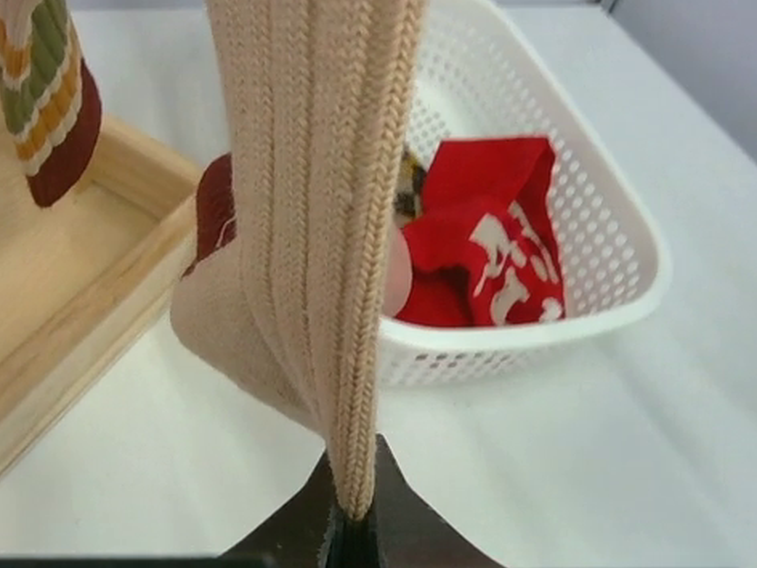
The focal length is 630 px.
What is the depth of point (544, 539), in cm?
35.3
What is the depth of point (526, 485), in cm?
36.9
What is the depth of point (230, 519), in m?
0.319
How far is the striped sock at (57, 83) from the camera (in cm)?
26.4
